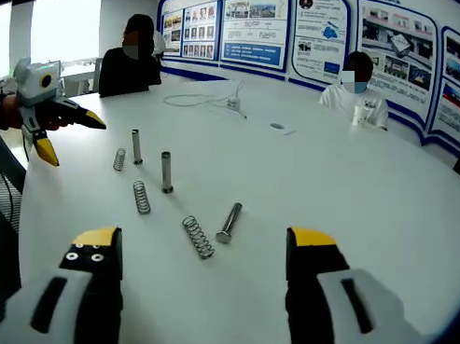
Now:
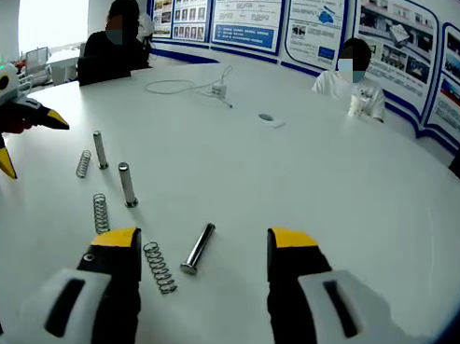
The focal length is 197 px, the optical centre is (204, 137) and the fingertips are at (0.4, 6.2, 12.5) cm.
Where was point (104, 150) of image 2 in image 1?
[140, 147]
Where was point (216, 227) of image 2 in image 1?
[242, 206]
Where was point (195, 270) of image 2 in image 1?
[229, 238]
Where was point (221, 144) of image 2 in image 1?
[240, 146]
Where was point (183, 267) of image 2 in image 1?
[219, 235]
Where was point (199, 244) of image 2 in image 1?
[231, 218]
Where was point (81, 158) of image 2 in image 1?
[117, 154]
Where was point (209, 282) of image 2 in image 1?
[240, 249]
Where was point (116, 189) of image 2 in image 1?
[152, 179]
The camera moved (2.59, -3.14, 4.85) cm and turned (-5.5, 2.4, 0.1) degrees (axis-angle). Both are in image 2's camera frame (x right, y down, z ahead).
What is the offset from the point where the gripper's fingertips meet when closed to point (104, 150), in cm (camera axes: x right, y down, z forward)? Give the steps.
Match in image 1: (140, 147)
Lens distortion: too large to triangulate
Depth by eye ≈ 30.1 cm
Right of the camera ≈ -16.9 cm
Down from the camera ≈ 2.2 cm
Offset = (right, down, depth) - fingertips = (-16.9, 2.2, 30.1) - (0.4, 6.2, 12.5) = (-17.3, -4.0, 17.6) cm
Between the fingers? no
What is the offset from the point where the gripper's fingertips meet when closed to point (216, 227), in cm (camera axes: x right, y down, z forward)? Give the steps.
Match in image 1: (242, 206)
Lens distortion: small
Without the rotation = (242, 206) rotated by (5.5, -2.4, -0.1) degrees = (233, 185)
Shift in y = 185 - 227 = -42 px
Pixels from centre = 185 - 137 = 48 px
Depth = (focal length · move down - pixels from centre · move ahead) / shift = (197 · (-3.14) - 48 · 4.85) / (-42) = (-618.58 - 232.8) / (-42) = -851.38 / (-42) = 20.3 cm
Right of the camera ≈ 1.2 cm
Down from the camera ≈ 10.0 cm
Offset = (right, down, depth) - fingertips = (1.2, 10.0, 20.3) - (0.4, 6.2, 12.5) = (0.8, 3.8, 7.8) cm
Between the fingers? no
